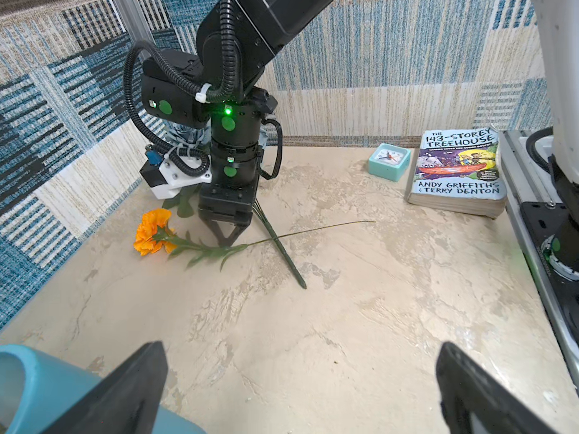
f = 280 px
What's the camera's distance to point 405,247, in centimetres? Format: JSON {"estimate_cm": 41.1}
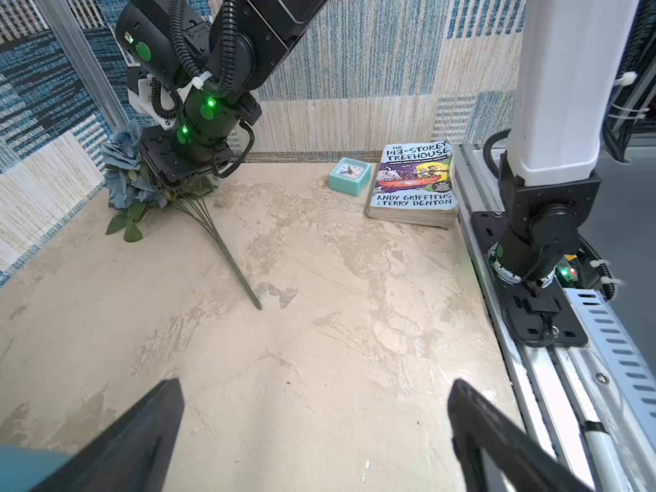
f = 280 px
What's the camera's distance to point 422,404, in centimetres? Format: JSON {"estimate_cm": 28.5}
